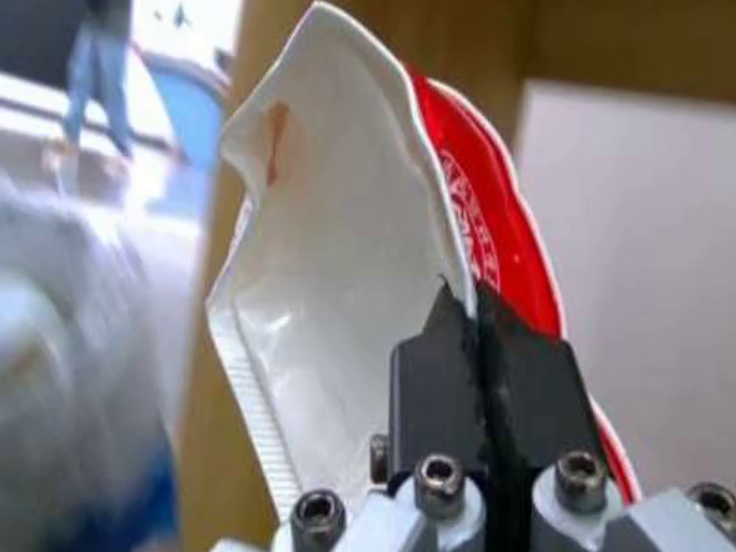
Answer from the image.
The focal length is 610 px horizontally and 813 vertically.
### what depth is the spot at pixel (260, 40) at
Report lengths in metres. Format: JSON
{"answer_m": 0.555}

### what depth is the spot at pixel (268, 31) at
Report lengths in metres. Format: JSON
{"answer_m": 0.557}

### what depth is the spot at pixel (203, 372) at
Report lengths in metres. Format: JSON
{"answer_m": 0.586}

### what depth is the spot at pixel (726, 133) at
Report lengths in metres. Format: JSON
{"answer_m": 0.833}

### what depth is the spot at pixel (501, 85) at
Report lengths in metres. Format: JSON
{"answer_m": 0.726}

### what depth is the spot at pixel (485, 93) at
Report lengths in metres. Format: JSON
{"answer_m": 0.718}

